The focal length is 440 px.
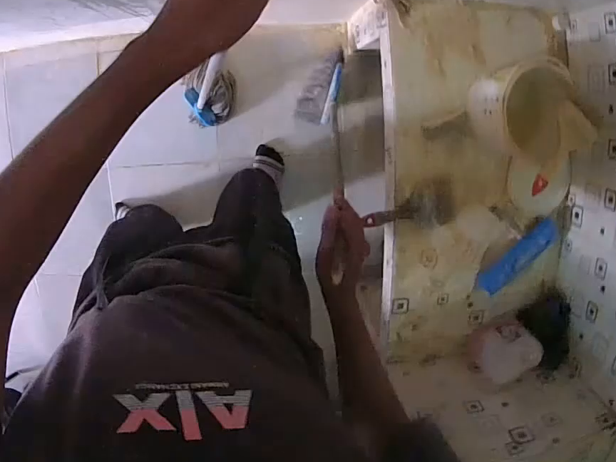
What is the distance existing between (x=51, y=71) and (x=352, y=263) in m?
1.42

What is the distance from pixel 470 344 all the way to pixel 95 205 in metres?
1.30

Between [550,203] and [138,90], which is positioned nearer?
[138,90]

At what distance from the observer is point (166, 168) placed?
1.45 meters

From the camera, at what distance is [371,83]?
1.33 metres

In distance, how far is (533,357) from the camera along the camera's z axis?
2.785ft

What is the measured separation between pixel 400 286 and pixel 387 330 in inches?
4.90

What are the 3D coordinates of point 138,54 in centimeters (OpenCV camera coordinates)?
(-11.2, -11.7, 25.8)

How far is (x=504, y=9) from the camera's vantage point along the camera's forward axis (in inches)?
31.35

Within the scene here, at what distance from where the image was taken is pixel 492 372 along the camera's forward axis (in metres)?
0.90

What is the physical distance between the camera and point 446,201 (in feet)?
2.98

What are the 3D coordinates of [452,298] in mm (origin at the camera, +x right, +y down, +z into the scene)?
(344, 165, 992)

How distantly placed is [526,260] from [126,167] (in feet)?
4.16

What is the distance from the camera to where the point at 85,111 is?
26.2 centimetres

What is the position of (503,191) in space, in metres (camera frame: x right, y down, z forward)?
(0.443, -0.078, 0.913)

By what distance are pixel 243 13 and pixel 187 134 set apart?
3.956 ft

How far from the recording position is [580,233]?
883 millimetres

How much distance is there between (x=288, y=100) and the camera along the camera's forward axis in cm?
141.0

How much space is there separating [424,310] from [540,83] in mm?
567
